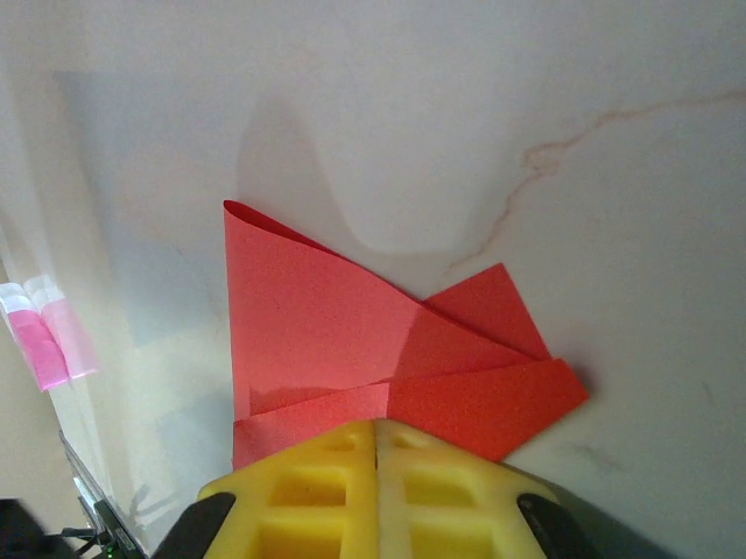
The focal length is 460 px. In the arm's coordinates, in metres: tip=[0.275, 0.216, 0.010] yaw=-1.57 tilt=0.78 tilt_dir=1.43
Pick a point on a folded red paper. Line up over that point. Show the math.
Folded red paper: at (338, 326)
Spot straight below the gripper: (382, 439)
Offset right in the picture ≈ -0.009 m
Offset up in the picture ≈ 0.024 m
Picture right, in the arm's axes = (cos(yaw), sin(yaw)) = (cos(-1.57), sin(-1.57)) = (0.001, -1.000)
Picture up, in the arm's axes = (-sin(yaw), cos(yaw)) = (1.000, 0.001)
Move = offset right × picture right + offset up × picture up = -0.009 × (0.001, -1.000) + 0.024 × (1.000, 0.001) = (0.024, 0.009) m
New position = tip + move = (0.275, 0.216) + (0.024, 0.009) = (0.299, 0.225) m
Distance to move = √(0.024² + 0.009²) = 0.026 m
Already lined up (within 0.02 m)? 0.026 ≥ 0.02, so no
